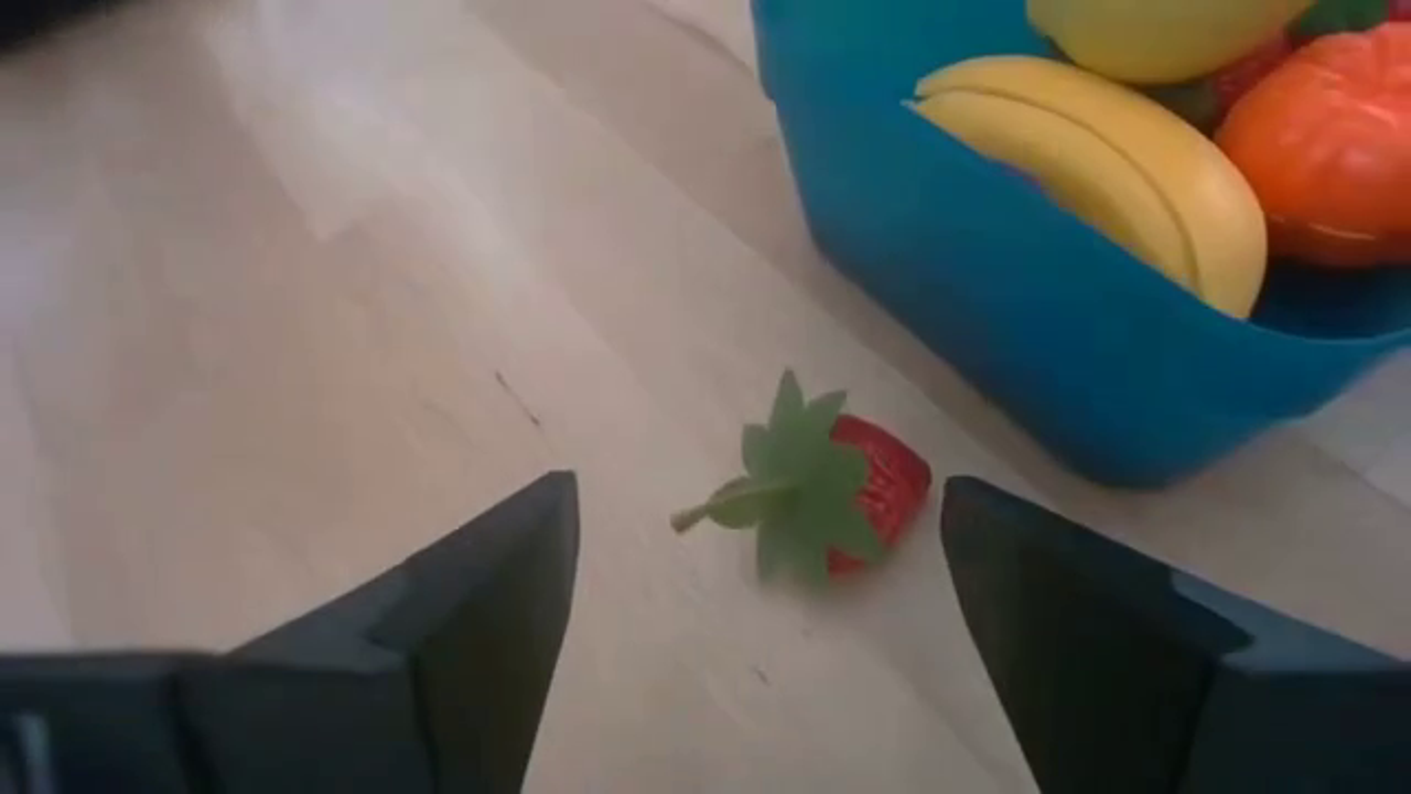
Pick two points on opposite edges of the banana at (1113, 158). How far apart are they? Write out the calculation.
True span ≈ 7.7 cm
Opposite edges: (967, 62), (1267, 259)
Span in the image = √((1267 - 967)² + (259 - 62)²) = 359 px
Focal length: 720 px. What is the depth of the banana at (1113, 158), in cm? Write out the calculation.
Depth = focal length · true span / span in the image = 720 · 7.7 / 359 = 15.4 cm
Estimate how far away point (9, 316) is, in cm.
23.0
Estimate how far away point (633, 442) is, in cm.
17.4
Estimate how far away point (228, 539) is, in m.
0.176
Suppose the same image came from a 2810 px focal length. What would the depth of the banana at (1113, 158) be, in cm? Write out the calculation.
Depth = focal length · true span / span in the image = 2810 · 7.7 / 359 = 60.3 cm
